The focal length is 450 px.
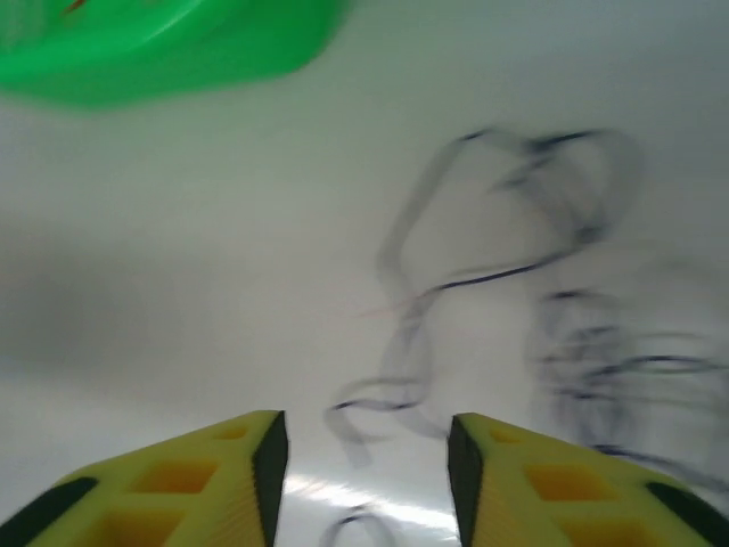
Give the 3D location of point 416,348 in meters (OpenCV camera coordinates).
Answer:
(0.024, 0.034, 0.202)

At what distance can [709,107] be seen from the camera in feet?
0.548

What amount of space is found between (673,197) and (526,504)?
0.158m

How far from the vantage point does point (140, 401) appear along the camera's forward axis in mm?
258

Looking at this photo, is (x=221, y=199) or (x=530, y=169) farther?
(x=221, y=199)

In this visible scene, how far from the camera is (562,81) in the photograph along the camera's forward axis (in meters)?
0.186

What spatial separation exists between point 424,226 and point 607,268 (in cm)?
7.7

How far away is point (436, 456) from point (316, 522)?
0.230 ft

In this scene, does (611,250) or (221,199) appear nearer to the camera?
(611,250)

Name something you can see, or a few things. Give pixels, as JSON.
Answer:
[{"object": "blurred strand", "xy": [393, 399]}]

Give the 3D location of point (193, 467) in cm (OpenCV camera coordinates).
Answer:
(-2.7, 3.1, 7.2)

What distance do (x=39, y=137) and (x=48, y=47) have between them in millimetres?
186

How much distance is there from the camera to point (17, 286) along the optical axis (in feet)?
1.001

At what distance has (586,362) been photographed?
0.580 ft

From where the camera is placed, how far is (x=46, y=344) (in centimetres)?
29.1

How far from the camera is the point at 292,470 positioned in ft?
0.723

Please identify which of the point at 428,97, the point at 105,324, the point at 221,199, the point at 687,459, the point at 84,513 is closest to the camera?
the point at 84,513

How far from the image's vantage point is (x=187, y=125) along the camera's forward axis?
0.850 ft
